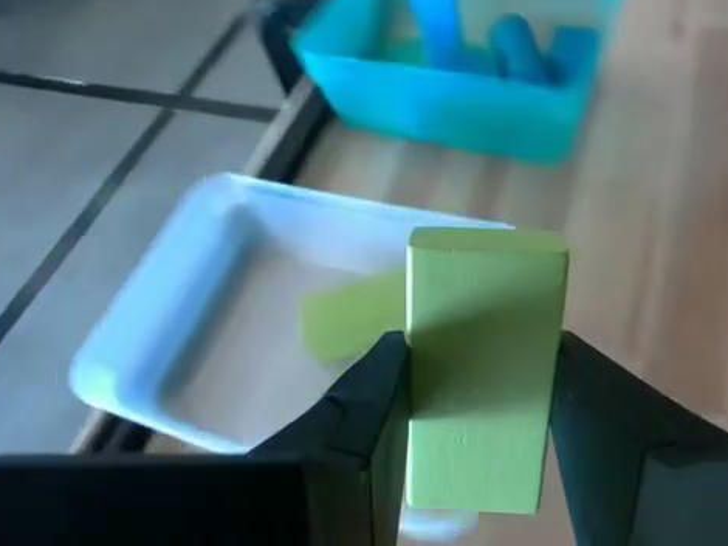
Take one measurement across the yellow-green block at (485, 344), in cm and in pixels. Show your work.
Physical size ~ 5.9 cm
Endpoints: (482, 510), (488, 229)
Size in pixels = sqrt((488 - 482)**2 + (510 - 229)**2) = 281 px
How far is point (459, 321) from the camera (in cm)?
9.3
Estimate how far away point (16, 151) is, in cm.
183.2
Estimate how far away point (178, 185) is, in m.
1.59
